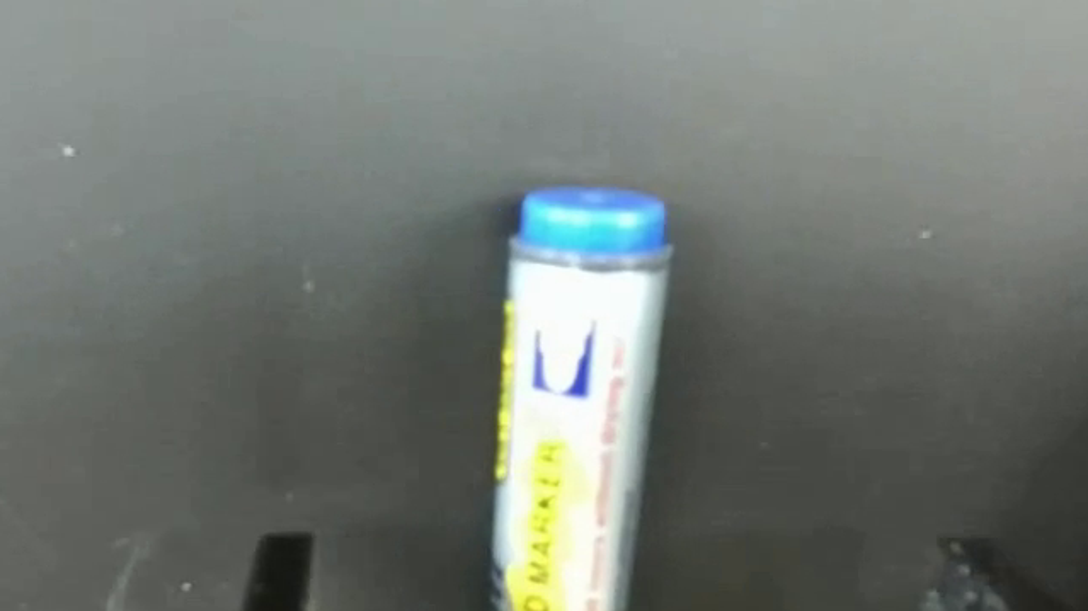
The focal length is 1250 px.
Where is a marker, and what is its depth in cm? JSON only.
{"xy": [591, 252], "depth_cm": 15.5}
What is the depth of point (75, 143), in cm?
15.7
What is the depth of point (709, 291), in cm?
17.1
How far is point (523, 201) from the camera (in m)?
0.164
